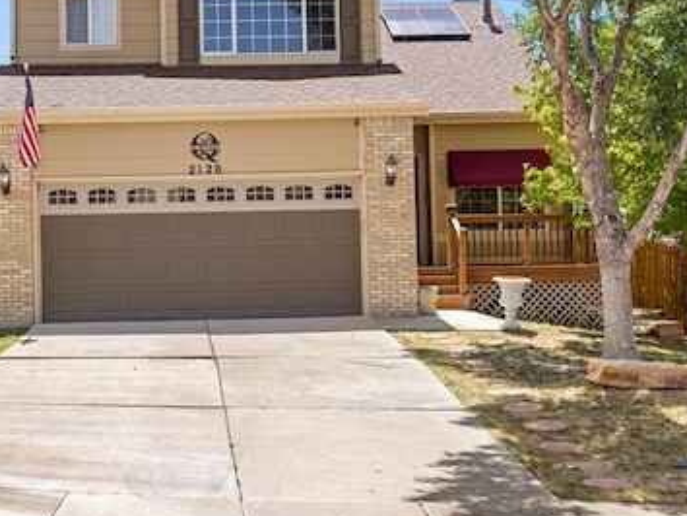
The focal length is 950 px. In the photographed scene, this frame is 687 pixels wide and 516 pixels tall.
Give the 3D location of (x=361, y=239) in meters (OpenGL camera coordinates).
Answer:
(0.29, 0.31, -15.97)

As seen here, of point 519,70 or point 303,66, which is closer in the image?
point 303,66

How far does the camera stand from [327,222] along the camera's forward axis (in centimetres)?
1601

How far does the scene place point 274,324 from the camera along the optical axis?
49.8 ft

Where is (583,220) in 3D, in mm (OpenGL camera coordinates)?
(4043, 653, -16610)

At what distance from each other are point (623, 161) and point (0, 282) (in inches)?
405

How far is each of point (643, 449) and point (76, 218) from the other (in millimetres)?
9915

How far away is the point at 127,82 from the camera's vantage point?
54.0 ft

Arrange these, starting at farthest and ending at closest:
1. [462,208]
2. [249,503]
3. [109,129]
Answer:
[462,208]
[109,129]
[249,503]

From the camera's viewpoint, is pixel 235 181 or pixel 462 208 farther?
pixel 462 208

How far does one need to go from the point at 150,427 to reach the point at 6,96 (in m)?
8.74

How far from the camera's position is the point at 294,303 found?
16.0 m

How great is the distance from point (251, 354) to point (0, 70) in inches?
321

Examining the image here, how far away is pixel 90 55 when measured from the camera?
17547 mm

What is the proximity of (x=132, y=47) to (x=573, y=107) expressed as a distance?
30.0 feet

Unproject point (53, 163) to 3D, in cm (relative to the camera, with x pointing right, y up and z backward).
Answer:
(-476, 154, -1510)

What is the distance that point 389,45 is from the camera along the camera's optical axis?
21780 mm

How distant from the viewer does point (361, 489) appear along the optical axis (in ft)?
24.1

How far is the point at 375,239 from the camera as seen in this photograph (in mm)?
15831

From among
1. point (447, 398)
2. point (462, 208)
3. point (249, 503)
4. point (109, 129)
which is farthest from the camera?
point (462, 208)

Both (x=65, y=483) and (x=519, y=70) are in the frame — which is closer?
(x=65, y=483)

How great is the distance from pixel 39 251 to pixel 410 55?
10093 mm

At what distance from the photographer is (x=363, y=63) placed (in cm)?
1791
